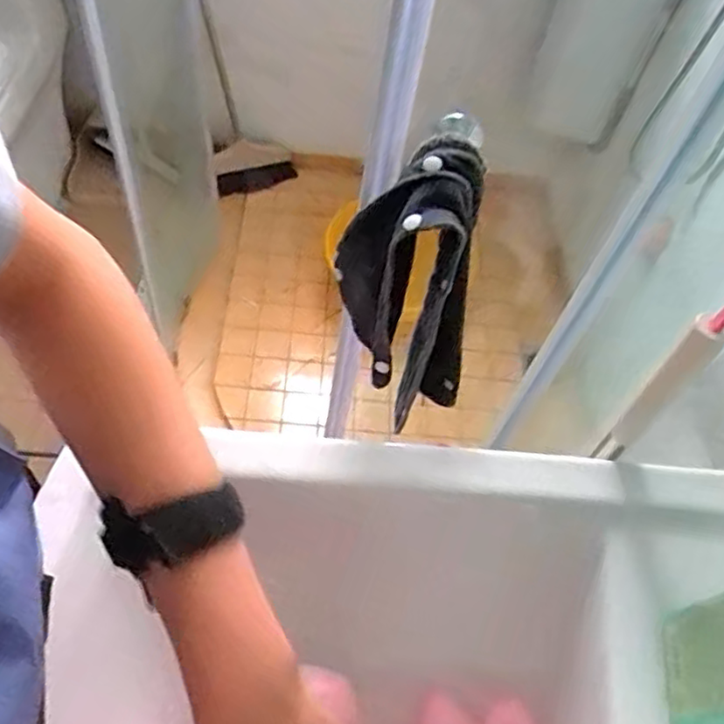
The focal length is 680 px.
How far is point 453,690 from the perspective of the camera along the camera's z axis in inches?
18.33

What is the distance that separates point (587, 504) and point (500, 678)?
0.135m

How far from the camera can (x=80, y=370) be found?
300 millimetres

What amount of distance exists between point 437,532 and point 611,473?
0.132 m

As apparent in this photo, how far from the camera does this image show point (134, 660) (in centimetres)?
43.6

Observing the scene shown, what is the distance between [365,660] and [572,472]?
19.3 cm

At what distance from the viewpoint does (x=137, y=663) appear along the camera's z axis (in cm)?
43.6

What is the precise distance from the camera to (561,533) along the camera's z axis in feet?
1.508

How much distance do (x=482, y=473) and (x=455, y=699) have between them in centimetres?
15.7

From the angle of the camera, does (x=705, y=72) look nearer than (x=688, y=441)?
No

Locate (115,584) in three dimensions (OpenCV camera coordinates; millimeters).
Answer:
(-160, 144, 438)

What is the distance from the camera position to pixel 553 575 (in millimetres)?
465

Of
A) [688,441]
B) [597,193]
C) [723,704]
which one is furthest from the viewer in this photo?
[597,193]

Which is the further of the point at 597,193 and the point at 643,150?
the point at 597,193

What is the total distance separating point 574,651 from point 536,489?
0.383 ft

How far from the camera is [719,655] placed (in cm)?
37.9

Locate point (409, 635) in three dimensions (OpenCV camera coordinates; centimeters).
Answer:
(3.3, 18.9, 46.7)

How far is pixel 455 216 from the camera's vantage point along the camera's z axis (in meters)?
0.423

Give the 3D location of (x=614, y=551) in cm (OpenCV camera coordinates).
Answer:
(17.2, 12.9, 46.0)

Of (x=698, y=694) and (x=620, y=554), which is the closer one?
(x=698, y=694)

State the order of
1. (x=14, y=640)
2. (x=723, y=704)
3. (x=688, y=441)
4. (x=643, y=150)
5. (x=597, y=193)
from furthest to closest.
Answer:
(x=597, y=193) → (x=643, y=150) → (x=688, y=441) → (x=723, y=704) → (x=14, y=640)

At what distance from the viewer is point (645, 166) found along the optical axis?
0.936 m
